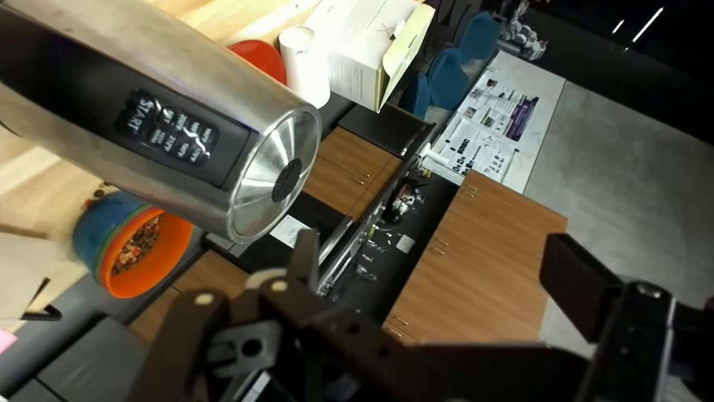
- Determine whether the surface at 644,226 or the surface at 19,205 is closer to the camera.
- Should be the surface at 19,205.
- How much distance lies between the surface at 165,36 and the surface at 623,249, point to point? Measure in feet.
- Close to 17.9 ft.
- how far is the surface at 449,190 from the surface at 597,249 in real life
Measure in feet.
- 5.9 ft
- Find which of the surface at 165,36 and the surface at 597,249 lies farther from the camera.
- Probably the surface at 597,249.
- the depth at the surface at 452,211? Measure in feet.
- The surface at 452,211 sits about 14.0 ft away.
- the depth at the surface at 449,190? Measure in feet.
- 15.6 ft.
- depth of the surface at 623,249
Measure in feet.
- Its depth is about 15.3 ft.
